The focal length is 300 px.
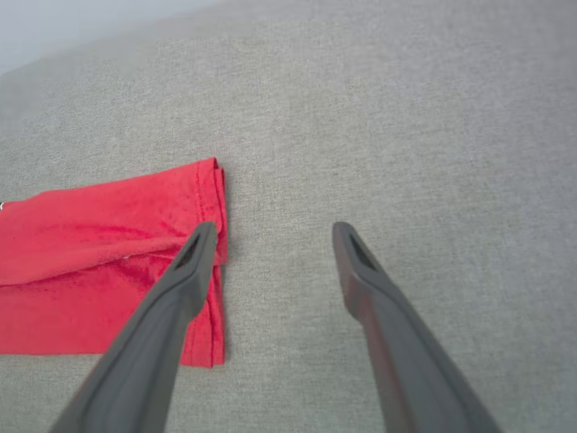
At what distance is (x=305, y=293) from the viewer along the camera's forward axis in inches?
7.80

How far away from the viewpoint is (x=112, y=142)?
0.893 ft

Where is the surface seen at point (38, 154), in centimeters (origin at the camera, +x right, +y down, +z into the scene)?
(-26.5, -6.6, 28.9)

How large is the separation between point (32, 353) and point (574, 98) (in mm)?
453

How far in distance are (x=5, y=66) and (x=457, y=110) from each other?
32.37 inches

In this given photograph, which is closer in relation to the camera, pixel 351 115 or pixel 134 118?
pixel 351 115

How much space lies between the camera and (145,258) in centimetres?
21.7

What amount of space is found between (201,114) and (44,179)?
6.85 inches

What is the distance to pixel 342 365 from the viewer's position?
0.184 meters

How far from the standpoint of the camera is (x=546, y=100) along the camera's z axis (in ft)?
0.709

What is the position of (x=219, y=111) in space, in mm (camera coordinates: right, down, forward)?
(-62, -94, 260)

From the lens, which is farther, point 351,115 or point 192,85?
point 192,85

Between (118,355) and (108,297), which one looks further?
(108,297)

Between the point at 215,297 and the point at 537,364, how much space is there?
192mm

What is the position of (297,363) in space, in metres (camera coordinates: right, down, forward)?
(0.006, 0.094, 0.188)

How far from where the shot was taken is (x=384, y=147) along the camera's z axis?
0.221m

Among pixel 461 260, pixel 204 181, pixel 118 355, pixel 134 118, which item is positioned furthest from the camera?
pixel 134 118

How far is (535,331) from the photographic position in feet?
0.565

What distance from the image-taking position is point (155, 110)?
0.276m

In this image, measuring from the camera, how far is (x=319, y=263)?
7.95 inches

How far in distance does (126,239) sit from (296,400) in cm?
16.7

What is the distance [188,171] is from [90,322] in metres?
0.138

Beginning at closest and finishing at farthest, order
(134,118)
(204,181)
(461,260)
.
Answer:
(461,260)
(204,181)
(134,118)
